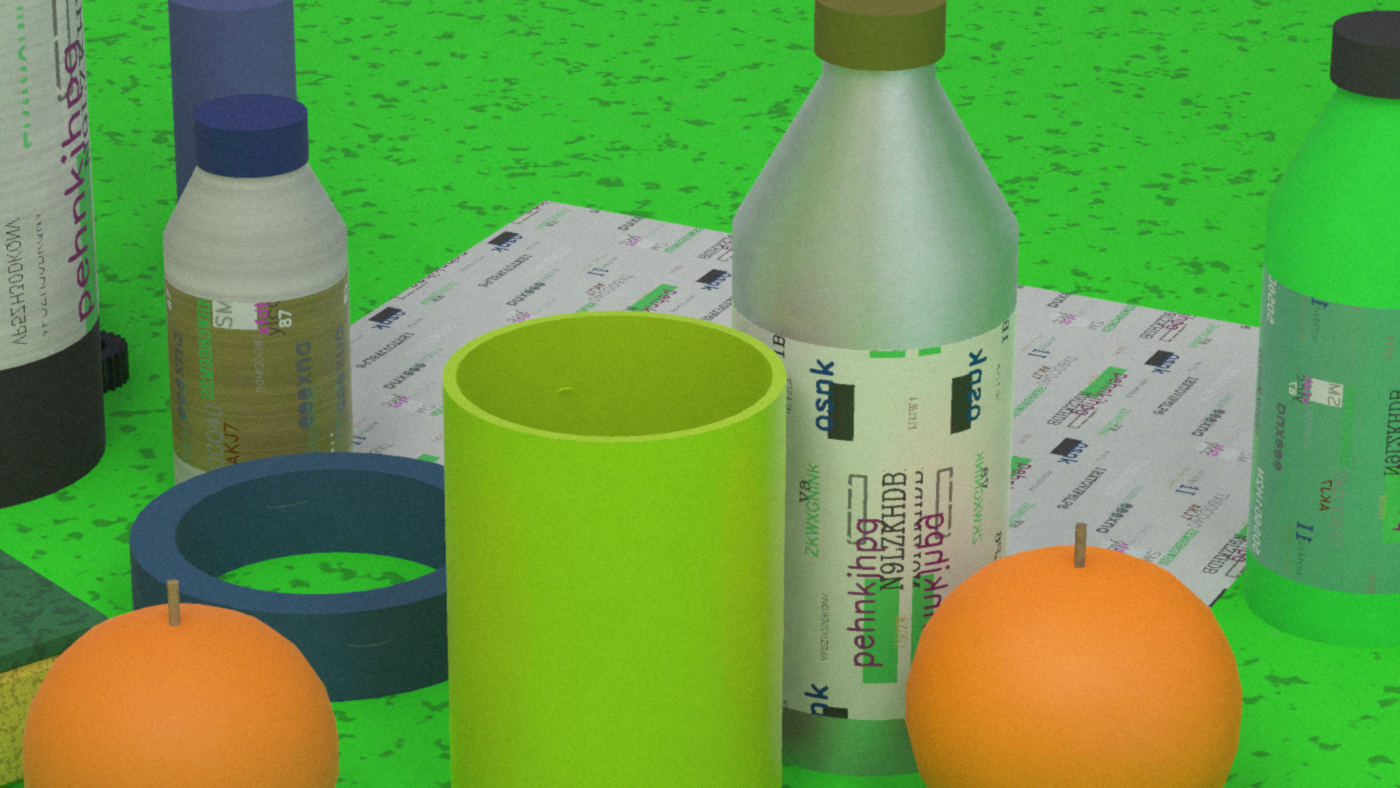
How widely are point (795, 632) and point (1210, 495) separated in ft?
0.655

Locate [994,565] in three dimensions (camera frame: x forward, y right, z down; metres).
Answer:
(0.941, 0.066, 0.039)

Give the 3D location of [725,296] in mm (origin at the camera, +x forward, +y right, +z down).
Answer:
(1271, 8, -30)

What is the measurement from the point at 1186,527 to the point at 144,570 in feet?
0.921

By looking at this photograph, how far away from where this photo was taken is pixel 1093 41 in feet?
4.944

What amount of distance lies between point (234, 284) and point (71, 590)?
90mm

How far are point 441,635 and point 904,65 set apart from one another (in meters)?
0.193

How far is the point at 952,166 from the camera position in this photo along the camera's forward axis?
3.103ft

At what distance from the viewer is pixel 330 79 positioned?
1463 millimetres

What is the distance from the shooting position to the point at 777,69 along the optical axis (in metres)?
1.476

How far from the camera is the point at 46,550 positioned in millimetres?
1100

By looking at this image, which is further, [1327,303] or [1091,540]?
[1091,540]

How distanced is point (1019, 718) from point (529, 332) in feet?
0.478

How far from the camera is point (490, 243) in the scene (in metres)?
1.313

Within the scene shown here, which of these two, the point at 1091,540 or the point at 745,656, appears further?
the point at 1091,540

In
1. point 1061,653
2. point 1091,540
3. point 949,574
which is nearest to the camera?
point 1061,653

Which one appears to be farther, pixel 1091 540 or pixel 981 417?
pixel 1091 540

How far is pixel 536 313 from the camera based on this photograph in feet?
4.127

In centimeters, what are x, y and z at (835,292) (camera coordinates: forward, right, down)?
(94.0, 3.1, -2.3)

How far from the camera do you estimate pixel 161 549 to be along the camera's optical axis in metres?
1.044

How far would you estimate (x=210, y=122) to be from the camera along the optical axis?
1.086 meters

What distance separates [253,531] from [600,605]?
0.206 metres

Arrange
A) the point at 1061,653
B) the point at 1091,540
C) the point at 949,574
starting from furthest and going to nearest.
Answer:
the point at 1091,540
the point at 949,574
the point at 1061,653
